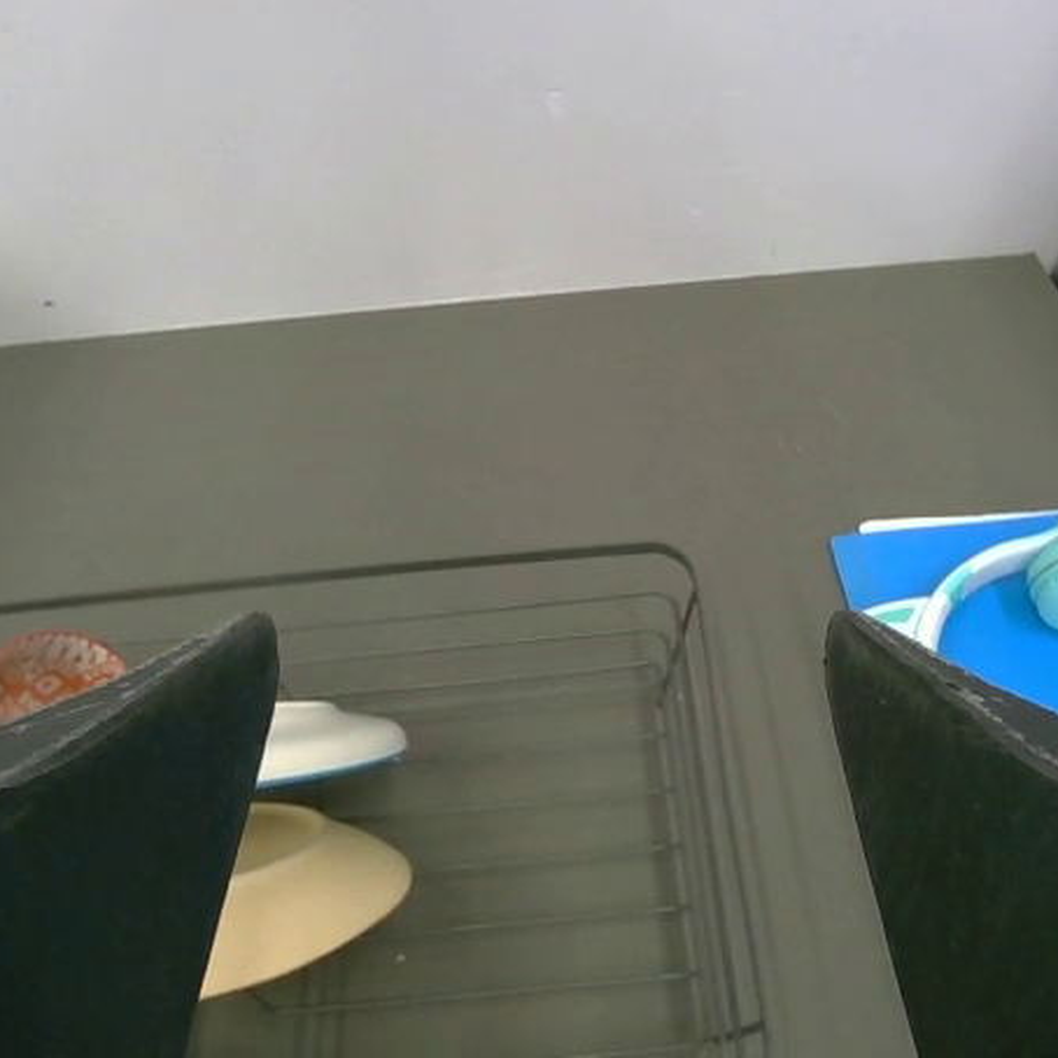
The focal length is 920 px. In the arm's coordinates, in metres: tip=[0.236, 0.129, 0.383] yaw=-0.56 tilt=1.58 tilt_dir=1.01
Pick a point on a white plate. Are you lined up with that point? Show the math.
White plate: at (318, 742)
Spot straight below the gripper: (632, 1052)
Gap right in the picture ~ -0.118 m
Gap up in the picture ~ 0.089 m
Picture right, in the arm's axes = (cos(yaw), sin(yaw)) = (cos(-0.56), sin(-0.56)) = (0.847, -0.531)
Picture up, in the arm's axes = (-sin(yaw), cos(yaw)) = (0.531, 0.847)
Move = gap right * picture right + gap up * picture up = -0.118 * (0.847, -0.531) + 0.089 * (0.531, 0.847) = (-0.053, 0.138) m
New position = tip + move = (0.236, 0.129) + (-0.053, 0.138) = (0.183, 0.267) m
Distance to move = sqrt((-0.053)**2 + 0.138**2) = 0.148 m
Lined up (within 0.02 m)? 0.148 >= 0.02, so no
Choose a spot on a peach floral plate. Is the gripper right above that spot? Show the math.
Peach floral plate: at (43, 667)
Spot straight below the gripper: (632, 1052)
Gap right in the picture ~ -0.295 m
Gap up in the picture ~ 0.164 m
Picture right, in the arm's axes = (cos(yaw), sin(yaw)) = (cos(-0.56), sin(-0.56)) = (0.847, -0.531)
Picture up, in the arm's axes = (-sin(yaw), cos(yaw)) = (0.531, 0.847)
Move = gap right * picture right + gap up * picture up = -0.295 * (0.847, -0.531) + 0.164 * (0.531, 0.847) = (-0.163, 0.296) m
New position = tip + move = (0.236, 0.129) + (-0.163, 0.296) = (0.073, 0.425) m
Distance to move = sqrt((-0.163)**2 + 0.296**2) = 0.338 m
Lined up (within 0.02 m)? 0.338 >= 0.02, so no
